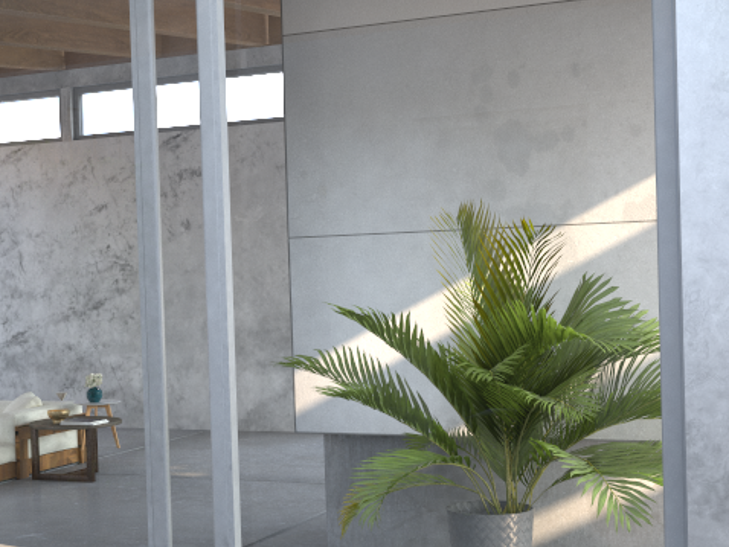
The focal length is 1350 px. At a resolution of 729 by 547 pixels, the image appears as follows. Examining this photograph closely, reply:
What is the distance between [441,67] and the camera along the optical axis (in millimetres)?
4301

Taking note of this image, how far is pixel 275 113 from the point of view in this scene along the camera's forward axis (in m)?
4.51

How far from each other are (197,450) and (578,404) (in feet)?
4.18

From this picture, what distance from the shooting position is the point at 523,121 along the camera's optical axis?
166 inches

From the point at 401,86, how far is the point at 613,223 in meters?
0.79

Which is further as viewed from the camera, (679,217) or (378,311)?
(378,311)

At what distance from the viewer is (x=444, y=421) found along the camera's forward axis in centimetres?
431

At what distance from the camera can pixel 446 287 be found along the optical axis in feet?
14.1

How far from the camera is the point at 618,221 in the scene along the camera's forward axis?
4.11 m

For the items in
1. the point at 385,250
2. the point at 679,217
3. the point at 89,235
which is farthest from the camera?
the point at 89,235

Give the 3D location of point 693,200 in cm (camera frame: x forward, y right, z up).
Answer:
(395, 92, 20)

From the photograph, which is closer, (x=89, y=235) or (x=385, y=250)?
(x=385, y=250)

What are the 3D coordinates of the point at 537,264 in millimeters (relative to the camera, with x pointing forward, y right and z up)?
(4198, 519, 26)

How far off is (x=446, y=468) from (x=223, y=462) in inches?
29.4

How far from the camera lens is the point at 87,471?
185 inches

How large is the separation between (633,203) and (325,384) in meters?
1.13

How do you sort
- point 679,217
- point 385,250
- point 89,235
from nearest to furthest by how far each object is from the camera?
point 679,217, point 385,250, point 89,235

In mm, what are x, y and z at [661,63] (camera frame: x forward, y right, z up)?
(4059, 849, 606)

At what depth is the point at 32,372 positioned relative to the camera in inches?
188

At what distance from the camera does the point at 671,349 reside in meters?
4.05

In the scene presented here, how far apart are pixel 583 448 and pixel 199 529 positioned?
1.31 m

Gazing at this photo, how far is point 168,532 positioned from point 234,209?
1.13 meters

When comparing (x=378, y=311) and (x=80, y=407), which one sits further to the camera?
(x=80, y=407)
